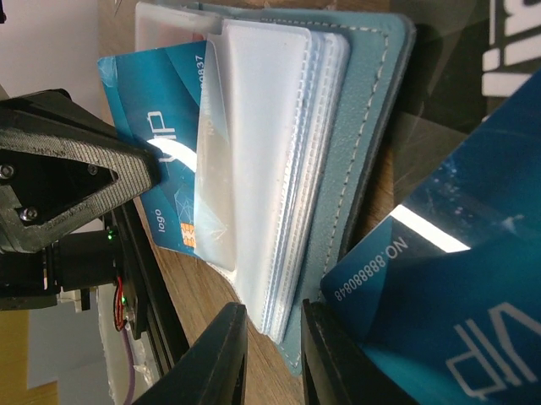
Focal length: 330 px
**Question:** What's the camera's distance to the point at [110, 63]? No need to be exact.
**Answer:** 121 millimeters

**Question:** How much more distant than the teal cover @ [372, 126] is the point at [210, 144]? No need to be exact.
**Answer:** 47 millimeters

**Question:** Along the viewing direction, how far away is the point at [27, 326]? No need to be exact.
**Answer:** 3358 millimeters

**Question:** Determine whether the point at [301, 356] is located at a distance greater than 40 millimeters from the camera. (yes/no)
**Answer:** yes

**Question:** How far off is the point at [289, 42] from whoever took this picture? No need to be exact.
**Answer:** 77 millimeters

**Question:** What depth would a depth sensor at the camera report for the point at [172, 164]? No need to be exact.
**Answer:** 132 millimeters

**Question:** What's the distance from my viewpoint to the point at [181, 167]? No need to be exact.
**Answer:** 131 millimeters

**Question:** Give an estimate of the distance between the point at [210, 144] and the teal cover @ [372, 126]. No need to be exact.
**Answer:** 64 millimeters

